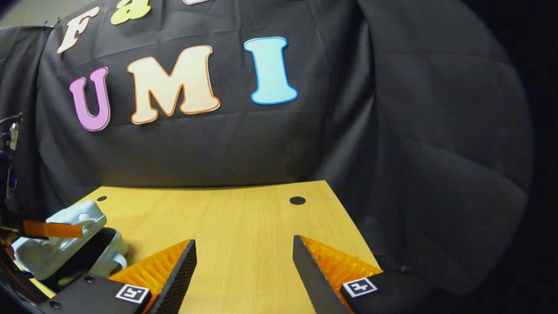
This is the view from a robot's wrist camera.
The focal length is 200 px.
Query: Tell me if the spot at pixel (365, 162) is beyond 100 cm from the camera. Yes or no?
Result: No.
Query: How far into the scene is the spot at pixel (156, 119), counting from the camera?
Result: 61.9 cm.
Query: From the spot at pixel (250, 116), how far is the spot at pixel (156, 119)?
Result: 36.1 cm.
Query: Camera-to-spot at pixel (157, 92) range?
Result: 58.3 cm.
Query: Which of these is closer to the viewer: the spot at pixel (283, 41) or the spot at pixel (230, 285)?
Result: The spot at pixel (230, 285).
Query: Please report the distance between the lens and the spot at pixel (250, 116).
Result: 68.7 cm.
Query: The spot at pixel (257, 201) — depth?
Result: 64.5 cm.
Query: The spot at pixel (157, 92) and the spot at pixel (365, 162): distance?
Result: 92.7 cm.
